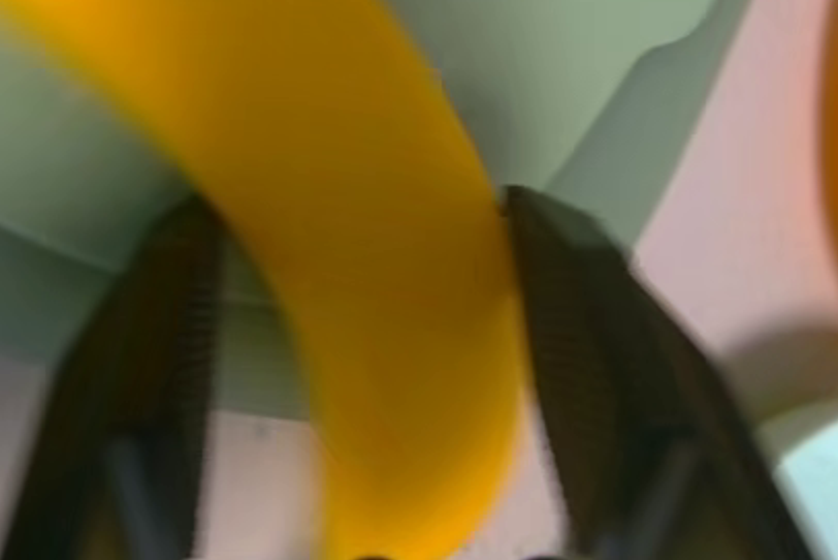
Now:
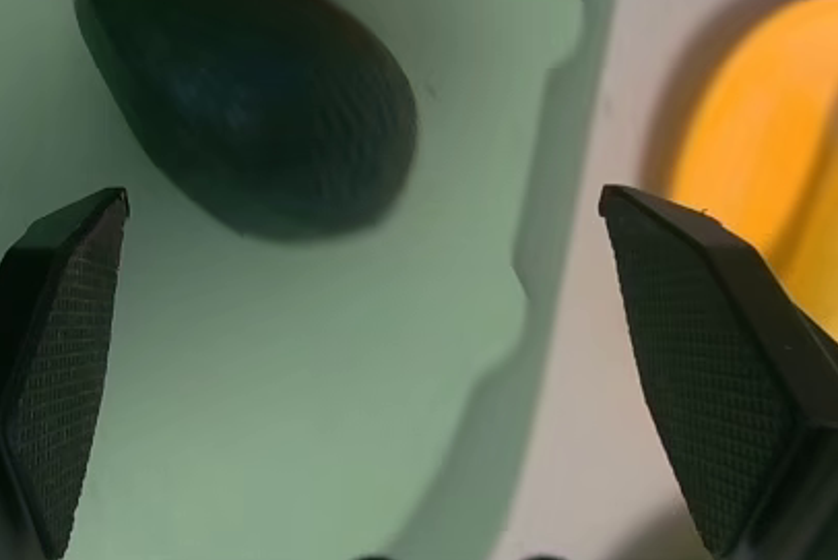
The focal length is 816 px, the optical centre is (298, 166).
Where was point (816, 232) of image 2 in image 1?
out of view
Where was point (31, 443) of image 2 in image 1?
on the gripper
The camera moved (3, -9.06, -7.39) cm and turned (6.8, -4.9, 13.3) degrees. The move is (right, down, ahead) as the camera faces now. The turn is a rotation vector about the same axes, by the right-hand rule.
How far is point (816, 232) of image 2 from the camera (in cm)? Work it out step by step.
Same point in image 1: out of view, so can't triangulate
Estimated depth ≈ 26.3 cm
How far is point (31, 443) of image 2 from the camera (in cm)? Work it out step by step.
Same point in image 1: it moves with the camera, so can't triangulate
Estimated depth ≈ 8.4 cm
